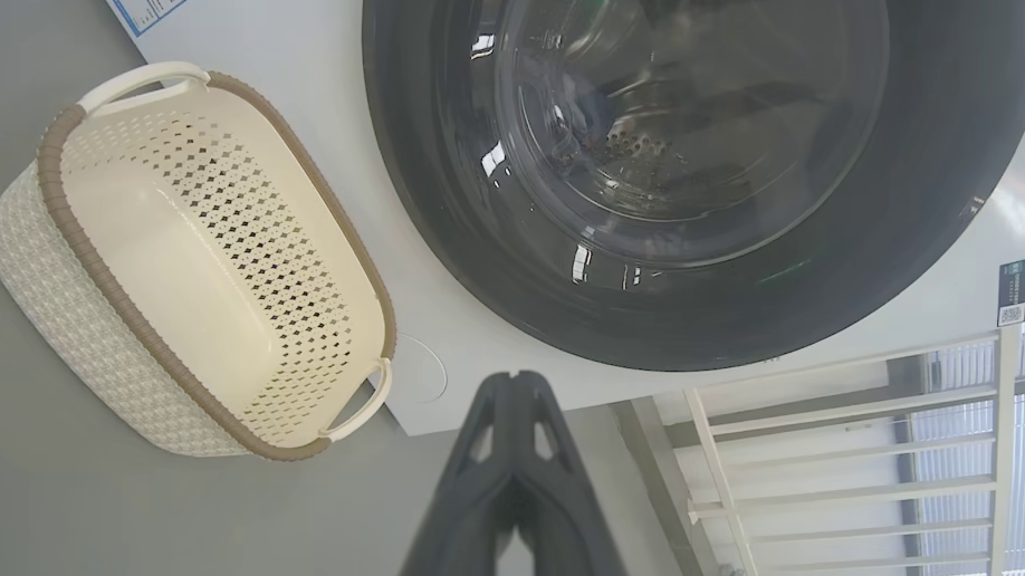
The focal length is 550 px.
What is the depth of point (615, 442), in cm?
145.3
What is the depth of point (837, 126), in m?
0.397
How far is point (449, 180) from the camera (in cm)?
43.1
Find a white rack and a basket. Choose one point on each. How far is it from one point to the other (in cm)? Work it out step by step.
White rack: pixel (858, 537), depth ≈ 156.7 cm
Basket: pixel (184, 268), depth ≈ 47.9 cm
Gap in the image plane ≈ 145.7 cm
Depth gap = 156.7 − 47.9 = 108.8 cm
Total distance = √(gap in the image plane² + depth gap²) = √(145.7² + 108.8²) = 181.8 cm
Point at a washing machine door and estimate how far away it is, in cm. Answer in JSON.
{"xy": [966, 123], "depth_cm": 34.7}
